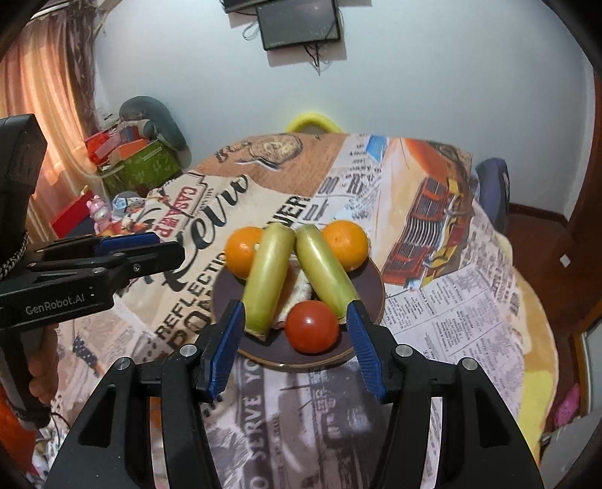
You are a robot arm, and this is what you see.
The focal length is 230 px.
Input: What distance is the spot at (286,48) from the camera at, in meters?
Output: Close to 0.896 m.
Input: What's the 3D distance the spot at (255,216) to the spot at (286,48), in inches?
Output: Close to 43.1 in.
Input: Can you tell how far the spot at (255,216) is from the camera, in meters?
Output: 0.396 m.
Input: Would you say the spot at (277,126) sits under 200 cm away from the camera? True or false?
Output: True.
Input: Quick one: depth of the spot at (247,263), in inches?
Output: Around 9.8 in.
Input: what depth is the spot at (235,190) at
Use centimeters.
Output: 42.5 cm, roughly.
